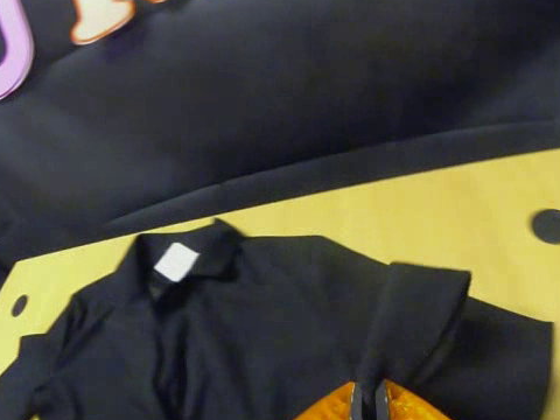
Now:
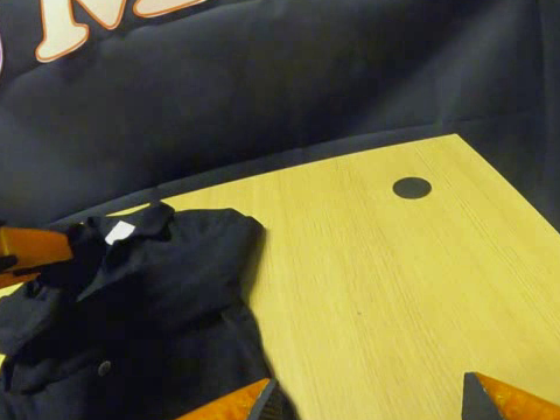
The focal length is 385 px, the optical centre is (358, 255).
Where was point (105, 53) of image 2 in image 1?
[156, 28]
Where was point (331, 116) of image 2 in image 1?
[437, 106]
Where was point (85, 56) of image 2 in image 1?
[133, 34]
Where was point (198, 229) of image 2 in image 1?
[276, 268]
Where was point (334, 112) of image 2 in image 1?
[440, 102]
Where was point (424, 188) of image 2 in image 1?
out of view
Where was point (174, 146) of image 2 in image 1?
[243, 138]
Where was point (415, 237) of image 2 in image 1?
out of view
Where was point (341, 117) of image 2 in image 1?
[448, 108]
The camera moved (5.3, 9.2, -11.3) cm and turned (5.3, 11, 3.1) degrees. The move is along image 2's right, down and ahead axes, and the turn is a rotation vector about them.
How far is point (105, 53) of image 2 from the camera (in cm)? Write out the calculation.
In image 1: (156, 28)
Lens distortion: too large to triangulate
Depth ≈ 49.3 cm
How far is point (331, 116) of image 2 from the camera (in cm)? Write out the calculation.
In image 1: (437, 106)
Lens distortion: too large to triangulate
Depth ≈ 71.7 cm
